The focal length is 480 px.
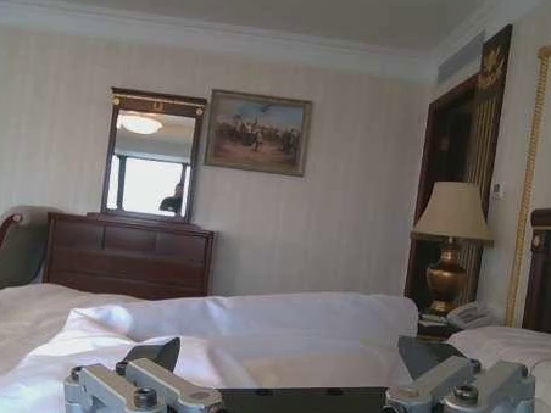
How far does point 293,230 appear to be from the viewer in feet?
12.458

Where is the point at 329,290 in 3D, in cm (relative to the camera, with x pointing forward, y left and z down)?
(379.3, -42.9, 66.8)

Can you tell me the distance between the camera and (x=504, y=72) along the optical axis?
2729 mm

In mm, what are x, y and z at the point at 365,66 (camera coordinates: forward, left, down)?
(3874, -703, -1099)

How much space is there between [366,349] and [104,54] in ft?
11.221

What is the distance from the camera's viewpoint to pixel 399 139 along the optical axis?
3.873 meters

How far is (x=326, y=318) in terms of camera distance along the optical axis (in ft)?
3.525

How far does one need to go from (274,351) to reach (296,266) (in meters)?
2.946

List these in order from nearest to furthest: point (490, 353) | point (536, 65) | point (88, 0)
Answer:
1. point (490, 353)
2. point (536, 65)
3. point (88, 0)

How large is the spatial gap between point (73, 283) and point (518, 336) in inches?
106.57

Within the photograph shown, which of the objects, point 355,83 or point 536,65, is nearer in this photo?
point 536,65

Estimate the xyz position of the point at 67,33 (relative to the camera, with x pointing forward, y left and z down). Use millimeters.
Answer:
(3742, 1603, -1333)

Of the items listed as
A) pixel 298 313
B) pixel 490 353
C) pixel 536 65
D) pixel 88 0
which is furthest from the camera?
pixel 88 0

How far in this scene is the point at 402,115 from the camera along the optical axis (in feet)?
12.732

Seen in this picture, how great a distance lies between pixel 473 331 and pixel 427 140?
222.4 cm

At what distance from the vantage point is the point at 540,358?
1.427 metres

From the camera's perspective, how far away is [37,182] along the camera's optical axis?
3.681 m

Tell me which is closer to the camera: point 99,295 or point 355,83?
point 99,295

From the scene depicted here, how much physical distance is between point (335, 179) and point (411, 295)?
1.070m

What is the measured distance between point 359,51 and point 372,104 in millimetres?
423

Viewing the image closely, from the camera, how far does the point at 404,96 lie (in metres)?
3.886

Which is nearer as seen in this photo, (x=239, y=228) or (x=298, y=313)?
(x=298, y=313)

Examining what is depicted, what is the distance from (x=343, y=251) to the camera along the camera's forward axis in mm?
3815
